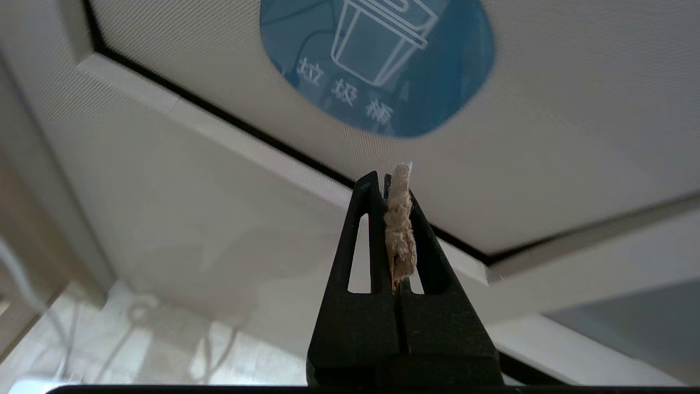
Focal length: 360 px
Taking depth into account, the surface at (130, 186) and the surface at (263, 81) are 7 inches apart.
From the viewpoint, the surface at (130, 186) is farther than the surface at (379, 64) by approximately 6 inches.
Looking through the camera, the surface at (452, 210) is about 9 inches away.
